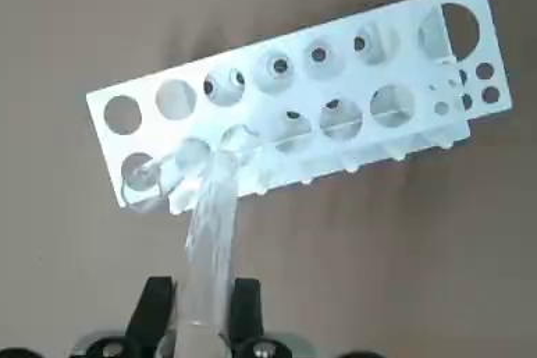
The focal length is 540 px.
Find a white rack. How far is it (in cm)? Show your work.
Position in the image: (302, 105)
Endpoints: (105, 164), (500, 52)
Apparent size = sqrt((500 - 105)**2 + (164 - 52)**2) = 411 px
Actual size ~ 22.1 cm
Distance from the camera = focal length * actual size / apparent size = 540 * 22.1 / 411 = 29.0 cm
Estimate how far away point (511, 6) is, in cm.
35.8
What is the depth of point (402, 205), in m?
0.387
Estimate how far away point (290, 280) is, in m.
0.406
